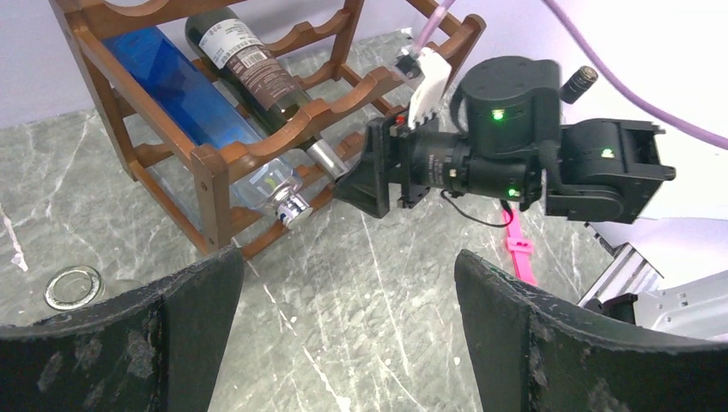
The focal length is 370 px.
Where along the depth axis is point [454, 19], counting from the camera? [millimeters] 526mm
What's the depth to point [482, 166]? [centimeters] 32.5cm
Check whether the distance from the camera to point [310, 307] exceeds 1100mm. no
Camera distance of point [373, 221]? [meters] 0.614m
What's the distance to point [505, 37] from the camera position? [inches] 30.5in
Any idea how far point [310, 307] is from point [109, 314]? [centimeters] 45.3cm
